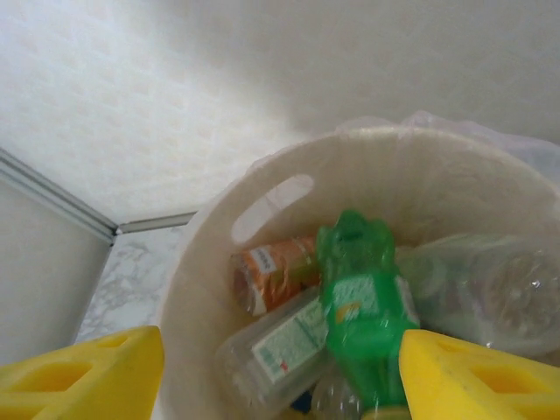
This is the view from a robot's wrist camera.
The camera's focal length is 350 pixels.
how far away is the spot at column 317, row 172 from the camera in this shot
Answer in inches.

Its depth is about 11.6 inches.

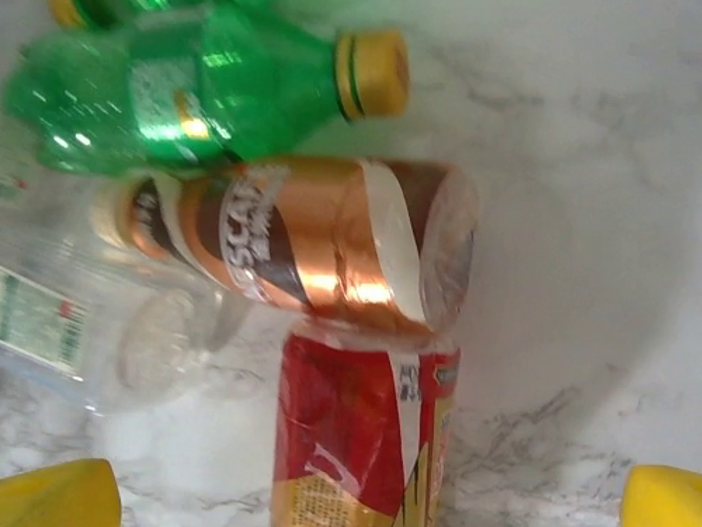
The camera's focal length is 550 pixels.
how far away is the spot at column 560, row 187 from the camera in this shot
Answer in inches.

Its depth is about 8.1 inches.

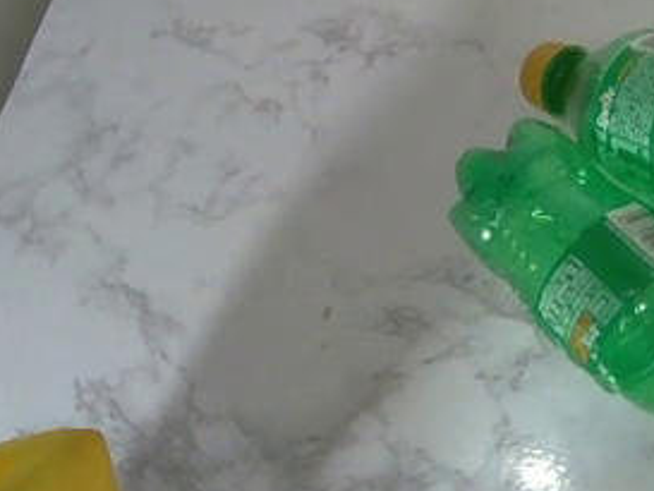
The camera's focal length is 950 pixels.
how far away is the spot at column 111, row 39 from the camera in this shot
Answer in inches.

Its depth is about 26.4 inches.

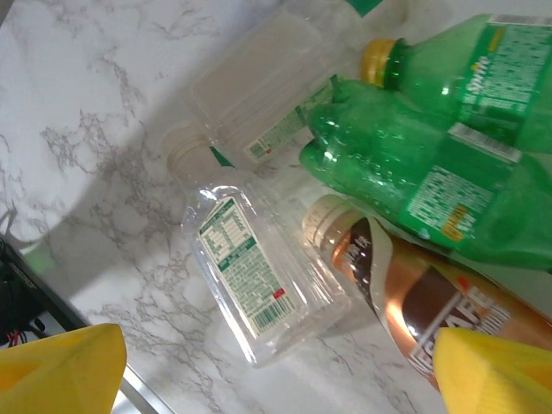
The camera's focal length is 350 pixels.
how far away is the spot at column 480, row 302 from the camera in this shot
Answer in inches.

Its depth is about 5.8 inches.

